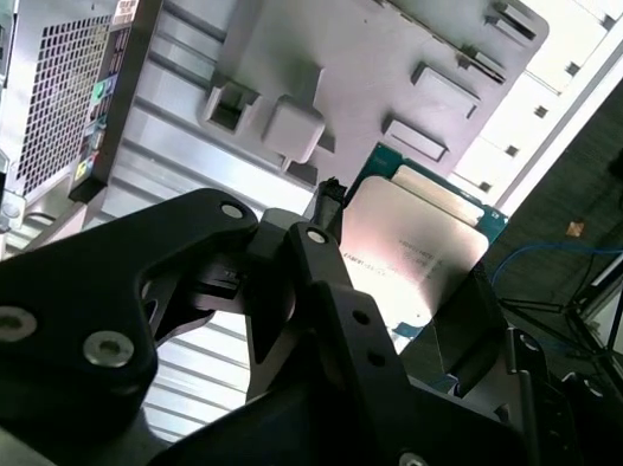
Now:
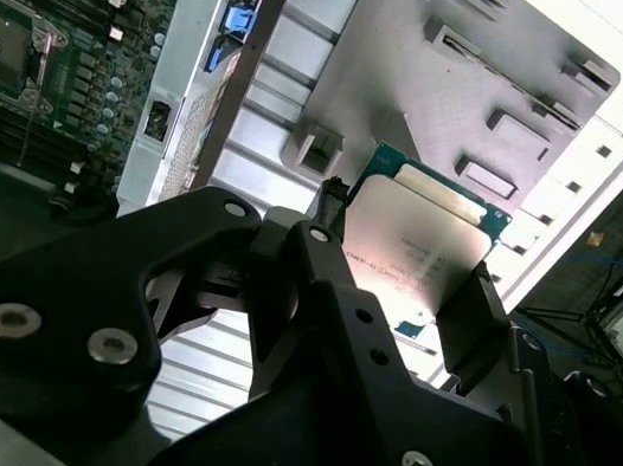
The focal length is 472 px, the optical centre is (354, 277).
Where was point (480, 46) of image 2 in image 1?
out of view
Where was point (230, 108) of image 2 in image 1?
[134, 60]
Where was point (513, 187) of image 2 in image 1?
[443, 148]
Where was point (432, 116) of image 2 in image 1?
[352, 71]
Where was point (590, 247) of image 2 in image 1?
[570, 238]
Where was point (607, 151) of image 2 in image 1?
[543, 112]
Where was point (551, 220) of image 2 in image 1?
[489, 187]
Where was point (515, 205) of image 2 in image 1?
[448, 168]
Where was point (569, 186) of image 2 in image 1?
[507, 150]
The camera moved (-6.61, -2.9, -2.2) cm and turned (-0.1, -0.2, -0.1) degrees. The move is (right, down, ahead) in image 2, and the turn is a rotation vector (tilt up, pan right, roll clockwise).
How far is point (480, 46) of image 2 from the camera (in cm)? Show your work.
Same point in image 1: out of view, so can't triangulate
Depth ≈ 36.6 cm
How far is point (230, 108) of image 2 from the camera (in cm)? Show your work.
Same point in image 1: (134, 60)
Lens distortion: small
Without the rotation = (134, 60) rotated by (0.1, 0.2, 0.1) degrees = (136, 59)
Shift in x = 136 − 230 = -94 px
Pixels from centre = 136 − 354 = -218 px
Depth = (focal length × move right − pixels from centre × move ahead) ÷ shift = (472 × (-6.61) − (-218) × (-2.2)) ÷ (-94) = (-3119.92 − 479.6) ÷ (-94) = -3599.52 ÷ (-94) = 38.3 cm
